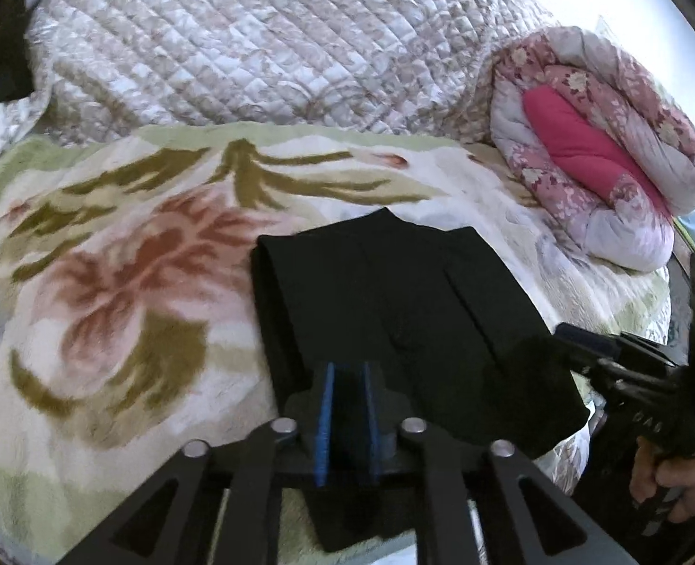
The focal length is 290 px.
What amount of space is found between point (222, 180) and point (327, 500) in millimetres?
251

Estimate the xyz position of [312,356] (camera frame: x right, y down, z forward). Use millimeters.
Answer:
(-16, 33, 126)

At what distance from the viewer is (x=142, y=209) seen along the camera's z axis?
198 mm

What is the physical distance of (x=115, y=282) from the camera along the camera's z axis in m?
0.15

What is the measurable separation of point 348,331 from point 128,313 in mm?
131

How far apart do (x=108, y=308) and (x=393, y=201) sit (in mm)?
242

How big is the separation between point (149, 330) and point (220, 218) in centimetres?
10.0

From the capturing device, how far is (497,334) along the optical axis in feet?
0.50

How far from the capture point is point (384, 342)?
0.14 metres

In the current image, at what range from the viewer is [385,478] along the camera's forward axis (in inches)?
2.37

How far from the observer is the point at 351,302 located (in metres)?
0.15

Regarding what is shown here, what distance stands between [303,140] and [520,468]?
0.34 meters

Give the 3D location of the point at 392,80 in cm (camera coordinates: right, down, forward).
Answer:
(6.7, -29.8, 35.1)

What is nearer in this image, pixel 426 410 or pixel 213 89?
pixel 426 410

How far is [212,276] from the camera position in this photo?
6.43 inches

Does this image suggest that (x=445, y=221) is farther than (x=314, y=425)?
Yes

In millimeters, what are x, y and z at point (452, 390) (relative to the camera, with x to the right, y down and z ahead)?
(51, 51, 127)

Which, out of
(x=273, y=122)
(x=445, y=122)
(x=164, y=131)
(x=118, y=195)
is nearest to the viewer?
(x=118, y=195)

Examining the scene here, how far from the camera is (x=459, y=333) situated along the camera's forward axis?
0.15 metres

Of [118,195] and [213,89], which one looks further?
[213,89]

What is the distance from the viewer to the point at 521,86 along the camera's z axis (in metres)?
0.35

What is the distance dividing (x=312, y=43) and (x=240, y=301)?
358 mm

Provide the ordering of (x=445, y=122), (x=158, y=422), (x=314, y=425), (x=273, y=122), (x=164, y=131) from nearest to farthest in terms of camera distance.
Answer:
(x=314, y=425) → (x=158, y=422) → (x=164, y=131) → (x=273, y=122) → (x=445, y=122)
